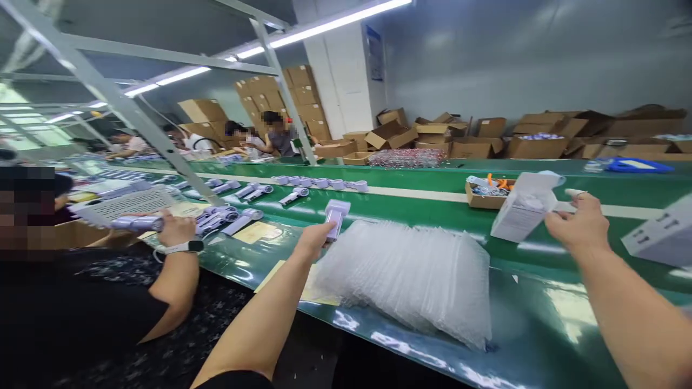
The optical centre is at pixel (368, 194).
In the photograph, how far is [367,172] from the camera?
49.24 inches

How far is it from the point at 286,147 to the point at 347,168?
1.235m

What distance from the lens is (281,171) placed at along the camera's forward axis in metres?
1.817

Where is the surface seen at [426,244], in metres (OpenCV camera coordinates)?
(0.131, 0.151, 0.383)

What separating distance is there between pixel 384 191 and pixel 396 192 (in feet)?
0.186

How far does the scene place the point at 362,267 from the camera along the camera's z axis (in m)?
0.351

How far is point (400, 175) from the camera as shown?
1206 millimetres

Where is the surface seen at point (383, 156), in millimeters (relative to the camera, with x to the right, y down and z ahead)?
(101, -349, 1190)

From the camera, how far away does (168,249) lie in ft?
1.512

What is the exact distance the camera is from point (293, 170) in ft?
5.529

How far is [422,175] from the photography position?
1.154m

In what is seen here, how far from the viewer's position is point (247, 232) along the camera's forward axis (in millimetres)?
648

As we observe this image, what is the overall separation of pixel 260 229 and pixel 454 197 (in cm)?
81.3

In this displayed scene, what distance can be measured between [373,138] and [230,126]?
195.6cm

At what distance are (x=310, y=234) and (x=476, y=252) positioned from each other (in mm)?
387

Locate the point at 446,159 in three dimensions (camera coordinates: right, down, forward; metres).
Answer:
(0.529, -0.316, 1.163)

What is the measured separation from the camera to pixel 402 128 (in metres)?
2.848

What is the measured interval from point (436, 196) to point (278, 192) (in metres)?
0.899
